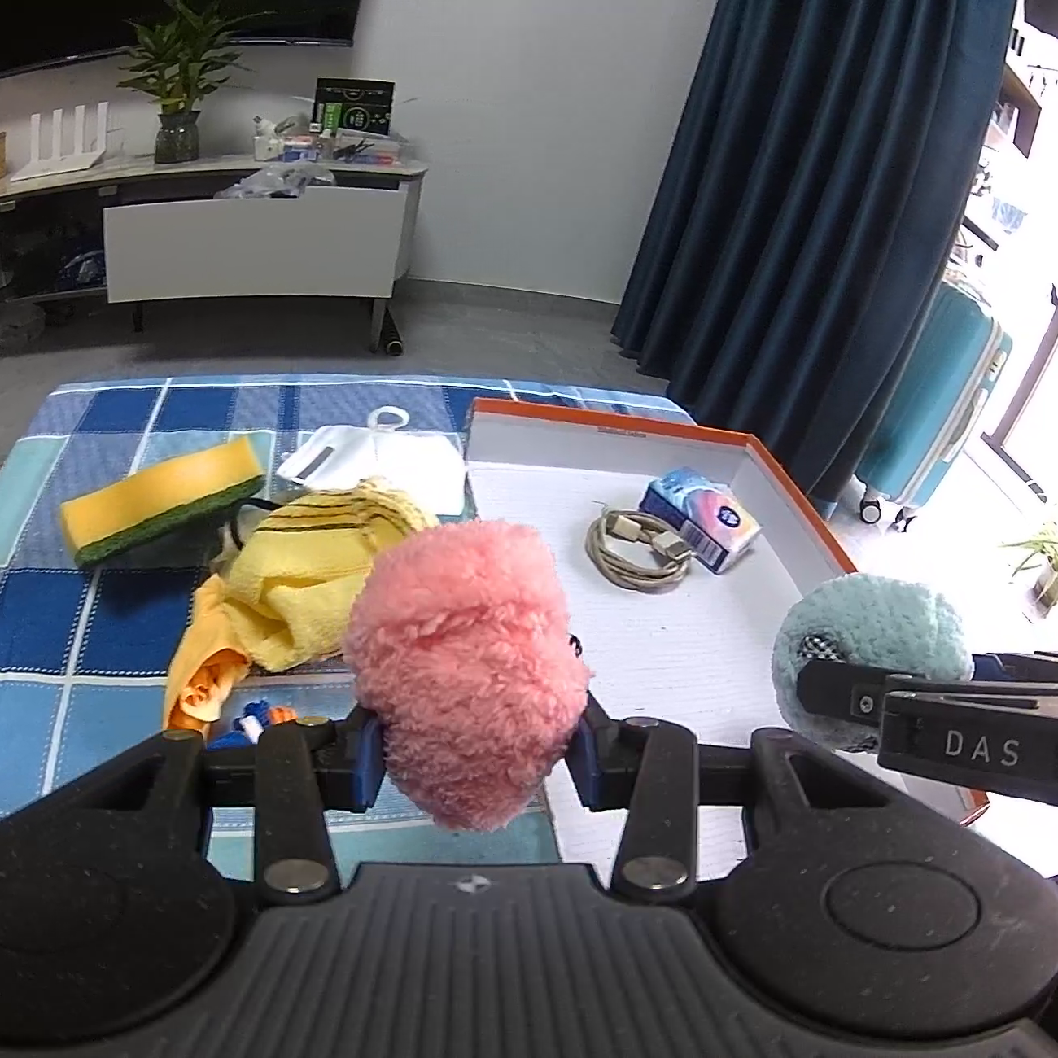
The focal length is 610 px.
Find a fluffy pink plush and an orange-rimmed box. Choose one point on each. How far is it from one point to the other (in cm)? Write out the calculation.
Fluffy pink plush: at (469, 666), depth ≈ 10.8 cm
Orange-rimmed box: at (782, 486), depth ≈ 40.8 cm
Gap across the image ≈ 23.7 cm
Depth gap = 40.8 − 10.8 = 30.0 cm
Straight-line distance = √(gap across the image² + depth gap²) = √(23.7² + 30.0²) = 38.2 cm
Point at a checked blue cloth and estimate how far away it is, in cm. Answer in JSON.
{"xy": [32, 636], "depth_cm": 24.6}
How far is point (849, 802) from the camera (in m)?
0.072
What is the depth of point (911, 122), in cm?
66.2
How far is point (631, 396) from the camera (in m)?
0.556
